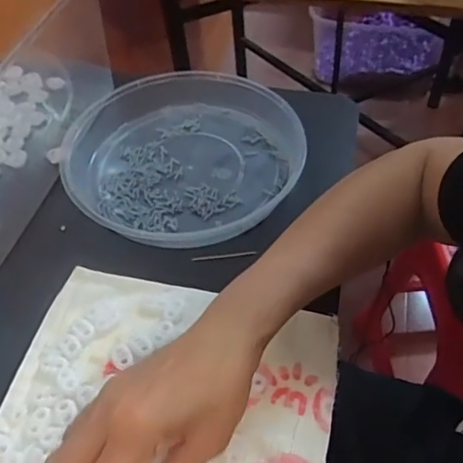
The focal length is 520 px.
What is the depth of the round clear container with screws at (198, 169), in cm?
52.9
